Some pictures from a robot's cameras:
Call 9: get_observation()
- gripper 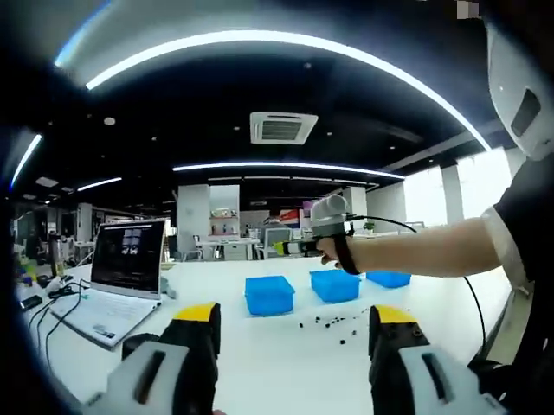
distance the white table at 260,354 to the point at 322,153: 390 centimetres
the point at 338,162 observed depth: 415 centimetres
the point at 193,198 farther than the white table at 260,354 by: 427 centimetres
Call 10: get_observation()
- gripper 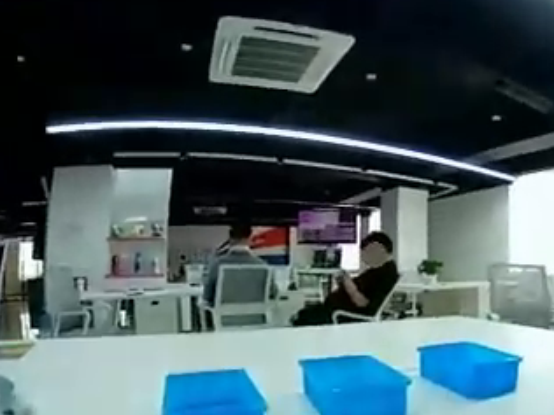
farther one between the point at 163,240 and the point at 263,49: The point at 163,240
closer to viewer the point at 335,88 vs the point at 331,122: The point at 335,88
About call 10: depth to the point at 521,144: 380 centimetres
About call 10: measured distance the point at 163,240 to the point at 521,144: 436 centimetres
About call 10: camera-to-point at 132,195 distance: 410 centimetres
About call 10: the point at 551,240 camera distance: 392 centimetres
